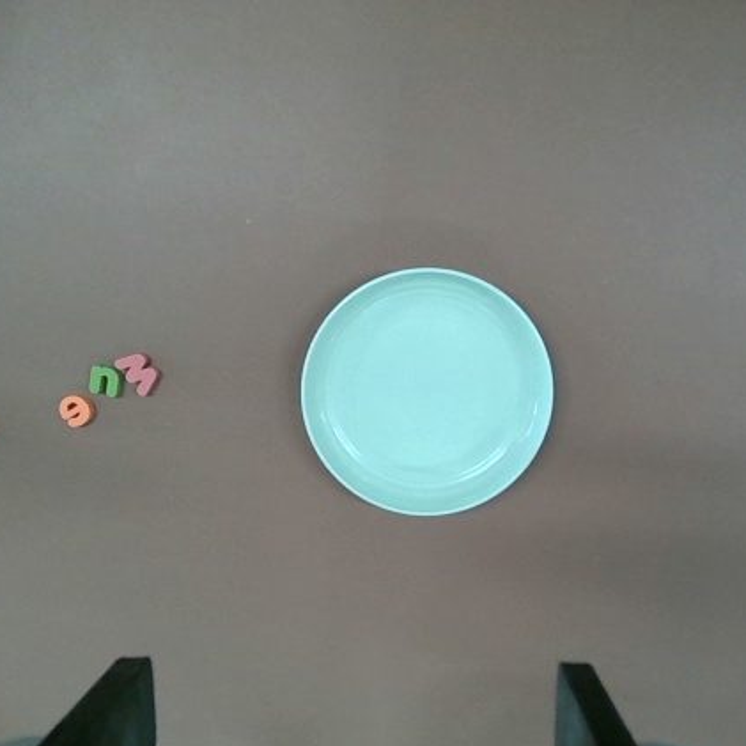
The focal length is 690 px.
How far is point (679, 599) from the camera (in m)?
0.601
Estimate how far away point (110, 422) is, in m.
0.578
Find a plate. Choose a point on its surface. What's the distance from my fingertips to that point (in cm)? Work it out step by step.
Where the fingertips would meet: pixel (361, 677), depth ≈ 16.4 cm
Plate: pixel (427, 367), depth ≈ 55.4 cm
Ahead = object depth - fingertip depth = 55.4 - 16.4 = 39.0 cm
Right of the fingertips ≈ 2.8 cm
Down from the fingertips ≈ -10.8 cm
Total distance = sqrt(ahead^2 + right^2 + down^2) = sqrt(39.0^2 + 2.8^2 + (-10.8)^2) = 40.6 cm
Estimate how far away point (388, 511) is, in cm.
59.0
